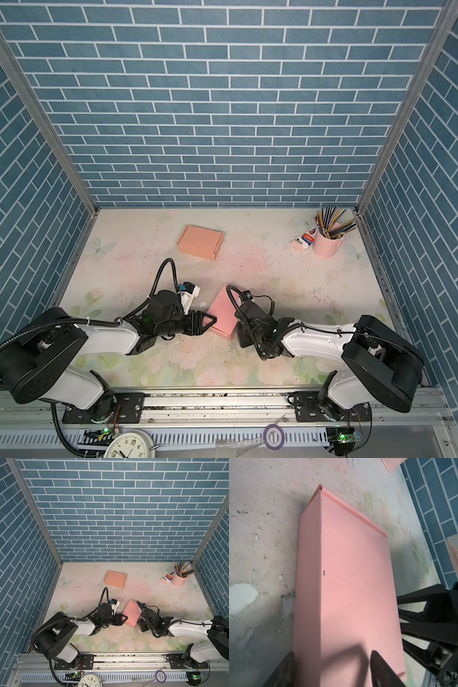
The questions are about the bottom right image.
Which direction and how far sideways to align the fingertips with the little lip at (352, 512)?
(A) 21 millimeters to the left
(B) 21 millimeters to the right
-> B
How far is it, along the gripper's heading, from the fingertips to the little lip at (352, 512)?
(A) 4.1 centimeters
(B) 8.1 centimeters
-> B
